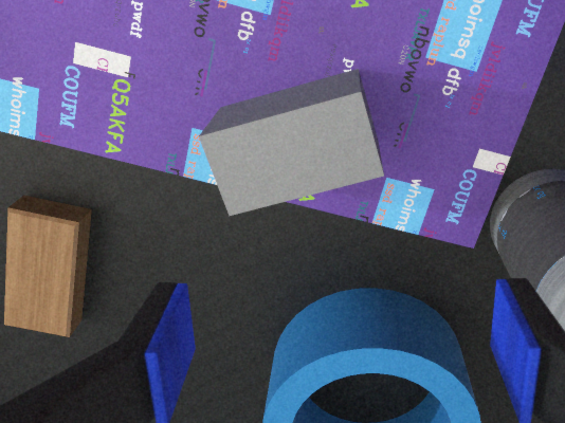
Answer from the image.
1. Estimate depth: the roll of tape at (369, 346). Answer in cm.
25.7 cm
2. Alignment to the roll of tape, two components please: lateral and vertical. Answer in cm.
right: 1.3 cm, then down: 8.0 cm
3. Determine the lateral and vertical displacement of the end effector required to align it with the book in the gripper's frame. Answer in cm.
left: 2.3 cm, then up: 5.7 cm
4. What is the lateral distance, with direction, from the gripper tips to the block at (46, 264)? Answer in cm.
left: 14.0 cm
